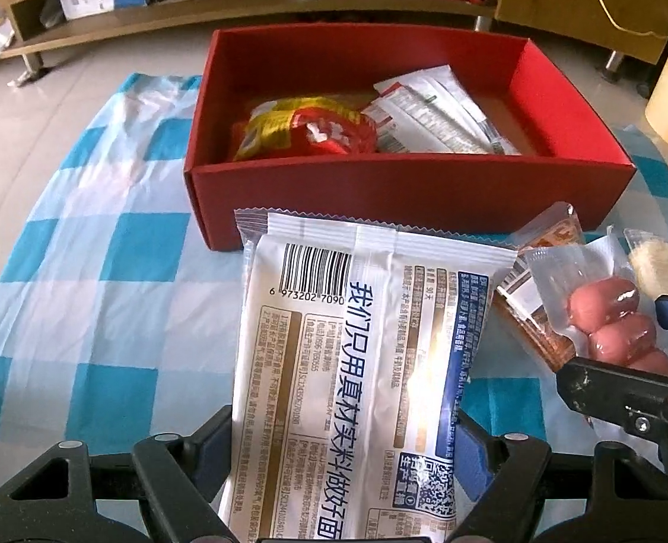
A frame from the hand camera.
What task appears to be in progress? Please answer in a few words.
Sorting packaged food items

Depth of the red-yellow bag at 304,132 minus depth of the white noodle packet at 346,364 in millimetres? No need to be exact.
Along the depth axis, the red-yellow bag at 304,132 lies beyond the white noodle packet at 346,364 by 115 mm.

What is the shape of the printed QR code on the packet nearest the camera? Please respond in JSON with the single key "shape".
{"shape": "square"}

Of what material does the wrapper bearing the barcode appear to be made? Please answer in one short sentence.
It appears to be made of thin plastic film.

